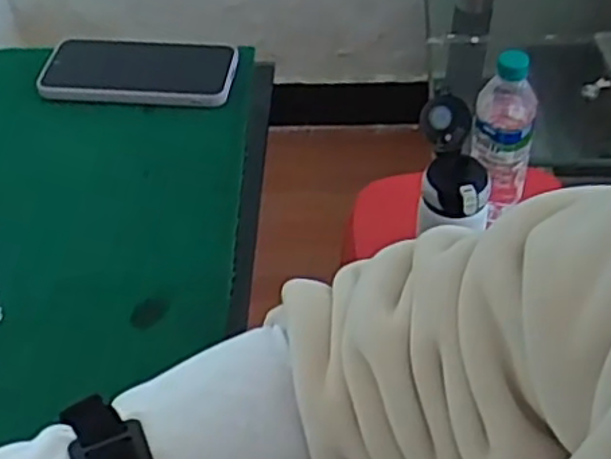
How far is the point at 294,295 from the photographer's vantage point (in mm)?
451

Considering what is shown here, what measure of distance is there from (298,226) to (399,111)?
1.254 feet

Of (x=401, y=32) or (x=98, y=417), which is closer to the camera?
(x=98, y=417)

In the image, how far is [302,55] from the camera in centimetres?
167.2

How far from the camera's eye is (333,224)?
154.5 centimetres

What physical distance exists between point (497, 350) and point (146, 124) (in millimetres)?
398

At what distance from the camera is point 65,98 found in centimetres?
66.2

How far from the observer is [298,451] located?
16.05 inches

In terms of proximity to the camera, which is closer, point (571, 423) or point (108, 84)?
point (571, 423)

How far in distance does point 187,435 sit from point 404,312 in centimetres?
12.4

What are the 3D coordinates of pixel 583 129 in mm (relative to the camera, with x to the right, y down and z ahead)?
(388, -139, 1111)

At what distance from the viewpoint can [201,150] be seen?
625 mm

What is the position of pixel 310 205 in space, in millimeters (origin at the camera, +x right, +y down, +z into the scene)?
(10, -48, 1604)

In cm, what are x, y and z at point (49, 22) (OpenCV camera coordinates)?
(-51.0, -41.3, 162.5)

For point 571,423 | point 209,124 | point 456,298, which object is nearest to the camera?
point 571,423

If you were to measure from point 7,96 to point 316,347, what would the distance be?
1.270 ft

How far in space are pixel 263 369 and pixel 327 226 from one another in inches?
44.27

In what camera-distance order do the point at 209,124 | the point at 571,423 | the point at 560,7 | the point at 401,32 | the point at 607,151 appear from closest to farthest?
the point at 571,423 → the point at 209,124 → the point at 607,151 → the point at 560,7 → the point at 401,32

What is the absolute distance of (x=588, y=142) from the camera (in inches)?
43.16

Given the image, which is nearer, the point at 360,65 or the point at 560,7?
the point at 560,7

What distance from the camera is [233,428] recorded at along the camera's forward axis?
406 millimetres

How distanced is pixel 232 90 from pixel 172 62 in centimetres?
5.6

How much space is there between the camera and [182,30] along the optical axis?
5.435 feet
